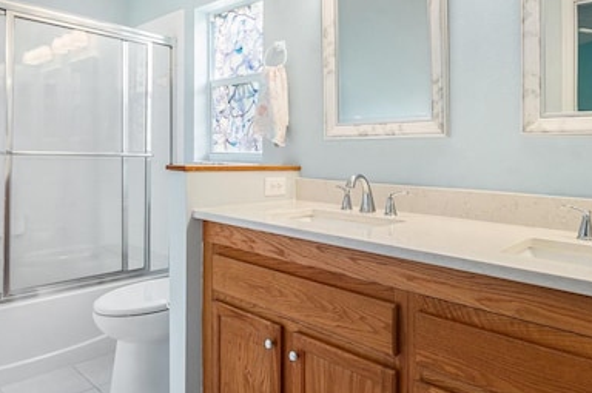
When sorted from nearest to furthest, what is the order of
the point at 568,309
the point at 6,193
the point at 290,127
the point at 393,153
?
1. the point at 568,309
2. the point at 393,153
3. the point at 290,127
4. the point at 6,193

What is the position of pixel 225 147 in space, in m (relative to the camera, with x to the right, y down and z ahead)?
(-0.44, -0.33, 2.69)

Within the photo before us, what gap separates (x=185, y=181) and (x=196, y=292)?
0.42 m

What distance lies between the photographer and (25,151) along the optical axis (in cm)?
262

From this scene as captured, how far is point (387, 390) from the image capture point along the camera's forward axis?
1072 millimetres

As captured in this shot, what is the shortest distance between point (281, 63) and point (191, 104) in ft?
3.03

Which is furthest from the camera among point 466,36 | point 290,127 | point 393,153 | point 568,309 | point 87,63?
point 87,63

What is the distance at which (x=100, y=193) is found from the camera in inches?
121

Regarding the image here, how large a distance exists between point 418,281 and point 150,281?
175 cm

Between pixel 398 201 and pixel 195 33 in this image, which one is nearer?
pixel 398 201

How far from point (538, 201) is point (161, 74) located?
247cm

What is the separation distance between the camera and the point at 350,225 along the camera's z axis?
159cm

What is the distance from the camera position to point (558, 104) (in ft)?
4.02

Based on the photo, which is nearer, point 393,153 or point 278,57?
point 393,153

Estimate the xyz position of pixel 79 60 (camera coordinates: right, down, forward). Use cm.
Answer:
(-145, -93, 287)

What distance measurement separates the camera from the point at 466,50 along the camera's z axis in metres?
1.41

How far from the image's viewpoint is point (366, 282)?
1.11 meters

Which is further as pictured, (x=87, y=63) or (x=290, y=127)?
(x=87, y=63)

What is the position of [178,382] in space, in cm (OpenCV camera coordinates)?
(-44, 69, 171)

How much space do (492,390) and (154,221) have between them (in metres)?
2.48

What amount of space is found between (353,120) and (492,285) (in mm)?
1060

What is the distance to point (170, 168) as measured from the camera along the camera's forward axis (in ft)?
5.44

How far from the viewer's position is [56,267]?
9.33ft
